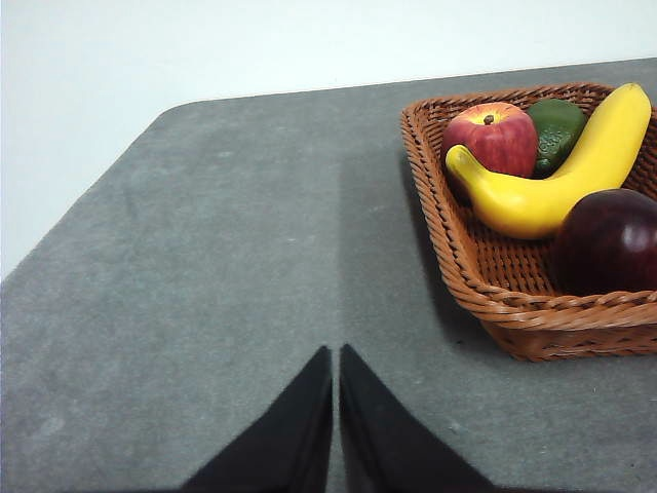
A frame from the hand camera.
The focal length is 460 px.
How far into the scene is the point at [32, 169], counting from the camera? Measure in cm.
75.5 centimetres
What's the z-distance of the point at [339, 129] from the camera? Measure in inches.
22.1 inches
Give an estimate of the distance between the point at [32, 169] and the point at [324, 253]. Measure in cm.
63.9 centimetres
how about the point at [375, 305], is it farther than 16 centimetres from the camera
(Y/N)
Y
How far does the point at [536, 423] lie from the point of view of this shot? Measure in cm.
22.4 centimetres
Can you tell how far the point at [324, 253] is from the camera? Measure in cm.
35.4 centimetres
